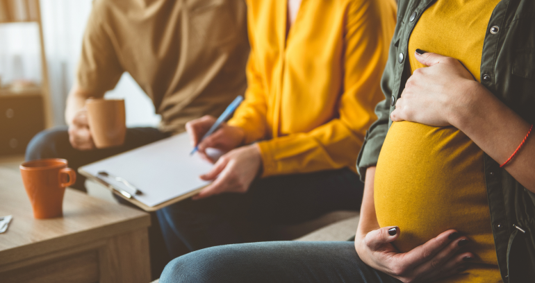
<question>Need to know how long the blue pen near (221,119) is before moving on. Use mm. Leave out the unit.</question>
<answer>154</answer>
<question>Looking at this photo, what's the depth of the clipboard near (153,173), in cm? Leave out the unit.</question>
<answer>103.6</answer>
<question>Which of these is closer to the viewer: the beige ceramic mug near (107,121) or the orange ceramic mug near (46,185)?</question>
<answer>orange ceramic mug</answer>
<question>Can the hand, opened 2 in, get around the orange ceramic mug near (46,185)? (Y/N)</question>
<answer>N</answer>
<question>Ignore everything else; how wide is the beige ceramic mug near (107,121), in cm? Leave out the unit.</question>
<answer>9.4</answer>
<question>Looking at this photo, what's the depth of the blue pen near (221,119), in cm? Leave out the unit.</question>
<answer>115.1</answer>
